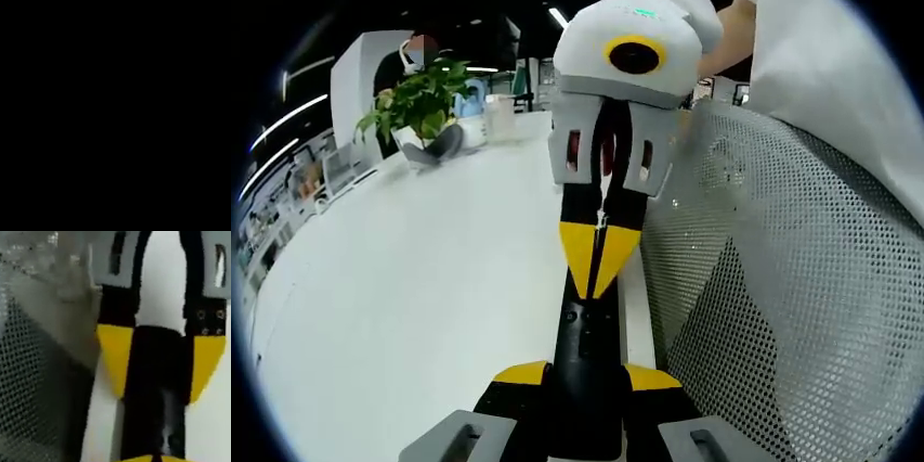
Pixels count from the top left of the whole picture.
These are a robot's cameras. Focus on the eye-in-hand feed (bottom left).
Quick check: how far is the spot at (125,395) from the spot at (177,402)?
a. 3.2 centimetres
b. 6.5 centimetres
a
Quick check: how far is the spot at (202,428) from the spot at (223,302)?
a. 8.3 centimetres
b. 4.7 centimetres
a
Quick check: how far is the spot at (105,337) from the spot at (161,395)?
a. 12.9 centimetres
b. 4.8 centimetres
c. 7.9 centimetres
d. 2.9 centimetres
b
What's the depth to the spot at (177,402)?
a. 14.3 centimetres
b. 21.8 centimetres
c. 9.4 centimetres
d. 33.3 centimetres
a
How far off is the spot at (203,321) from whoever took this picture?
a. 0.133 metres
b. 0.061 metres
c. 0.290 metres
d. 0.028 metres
a
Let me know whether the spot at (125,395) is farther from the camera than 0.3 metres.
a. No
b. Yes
a
